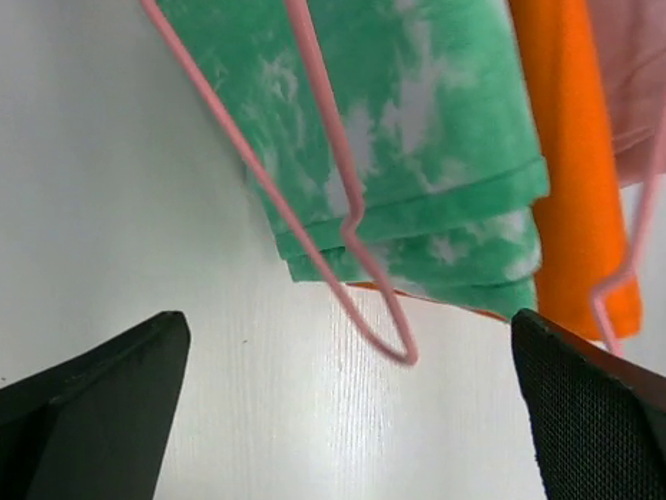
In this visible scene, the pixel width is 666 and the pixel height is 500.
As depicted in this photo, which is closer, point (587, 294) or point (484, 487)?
point (587, 294)

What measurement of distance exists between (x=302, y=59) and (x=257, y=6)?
51 millimetres

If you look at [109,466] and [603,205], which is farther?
[603,205]

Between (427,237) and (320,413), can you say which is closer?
(427,237)

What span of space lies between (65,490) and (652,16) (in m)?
0.305

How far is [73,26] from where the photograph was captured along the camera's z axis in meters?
0.398

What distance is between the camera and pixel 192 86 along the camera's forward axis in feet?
1.389

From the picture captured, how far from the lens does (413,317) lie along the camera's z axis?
502 mm

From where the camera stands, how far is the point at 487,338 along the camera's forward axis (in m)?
0.532

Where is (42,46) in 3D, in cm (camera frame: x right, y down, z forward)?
(-20.3, -14.2, 39.1)

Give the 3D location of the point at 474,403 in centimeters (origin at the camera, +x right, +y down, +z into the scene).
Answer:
(13.5, 14.5, 52.7)

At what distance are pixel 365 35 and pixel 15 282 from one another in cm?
30.2

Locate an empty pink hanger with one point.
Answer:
(350, 217)

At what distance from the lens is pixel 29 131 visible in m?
0.388

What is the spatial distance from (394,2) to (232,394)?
328 mm

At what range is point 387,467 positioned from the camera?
0.492 m

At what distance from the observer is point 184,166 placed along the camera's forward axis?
0.427 m

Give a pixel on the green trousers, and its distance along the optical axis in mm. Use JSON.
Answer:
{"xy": [421, 95], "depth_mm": 210}

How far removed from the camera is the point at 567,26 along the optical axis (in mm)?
233
